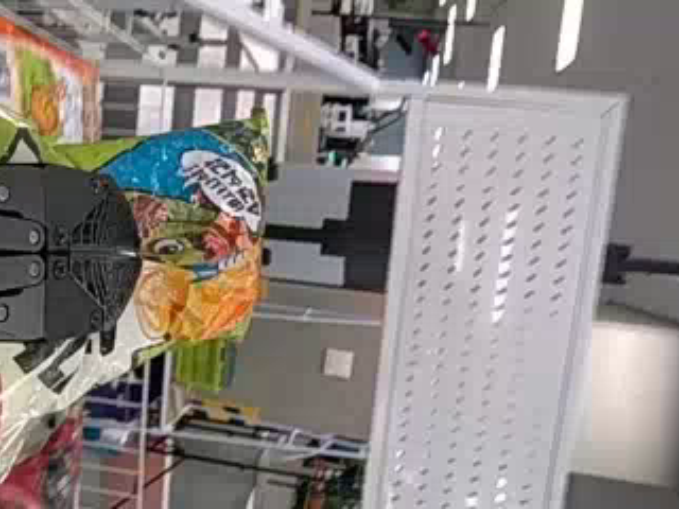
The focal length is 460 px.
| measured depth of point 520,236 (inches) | 18 |
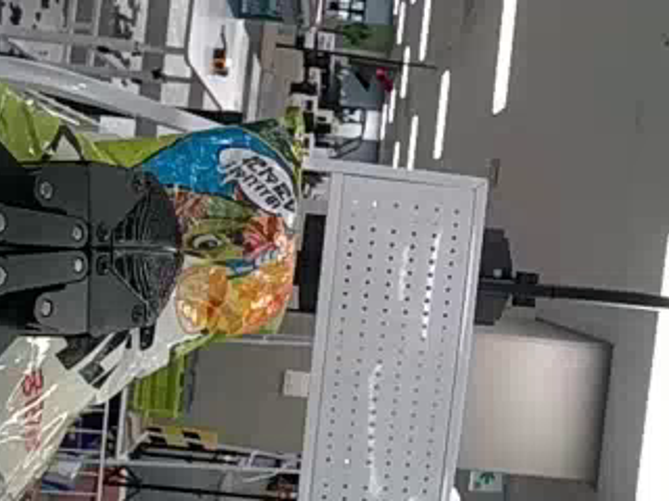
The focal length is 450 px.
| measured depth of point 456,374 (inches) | 22 |
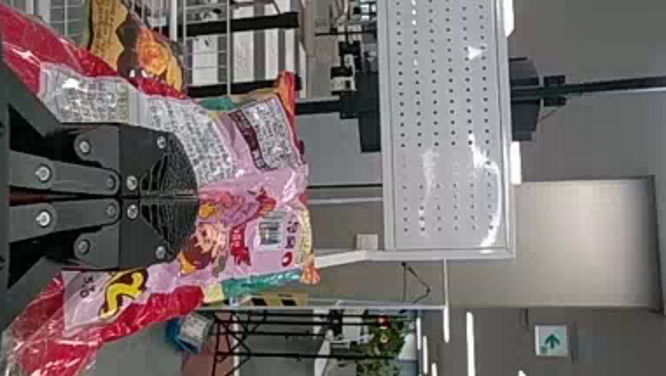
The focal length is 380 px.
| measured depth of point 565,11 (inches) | 117 |
